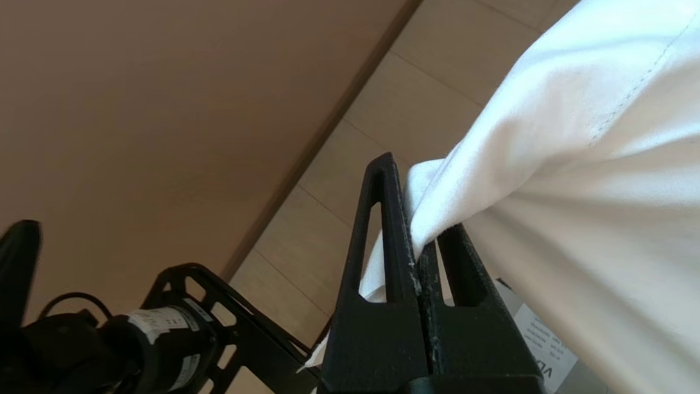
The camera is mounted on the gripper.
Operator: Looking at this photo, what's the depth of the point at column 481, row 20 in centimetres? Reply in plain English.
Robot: I'd say 93.2 centimeters.
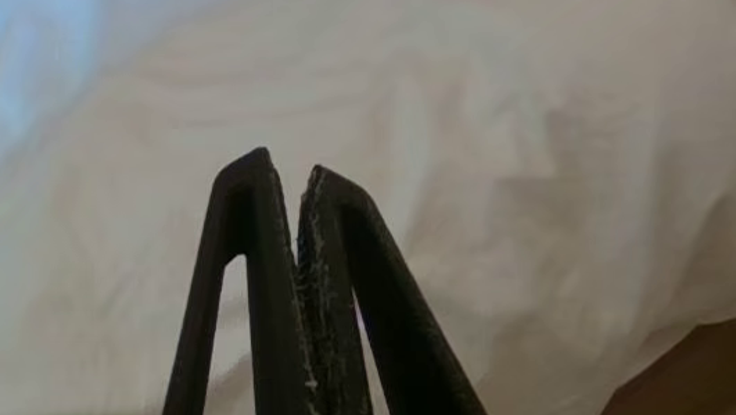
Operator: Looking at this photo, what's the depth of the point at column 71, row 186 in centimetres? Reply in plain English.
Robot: I'd say 57.9 centimeters.
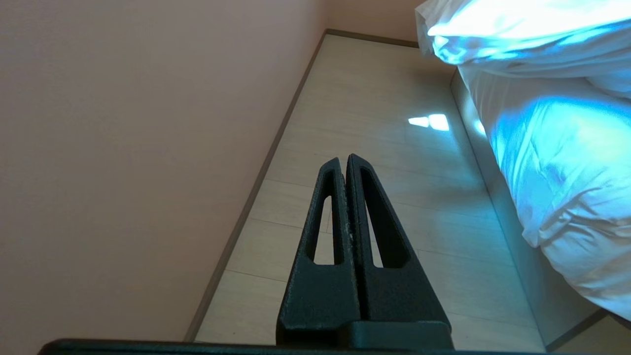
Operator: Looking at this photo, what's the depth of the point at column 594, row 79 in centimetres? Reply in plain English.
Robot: I'd say 65.9 centimeters.
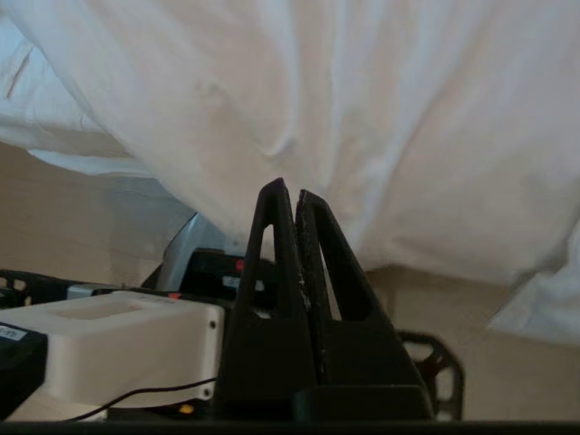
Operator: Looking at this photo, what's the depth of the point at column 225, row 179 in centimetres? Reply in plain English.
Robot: I'd say 48.2 centimeters.
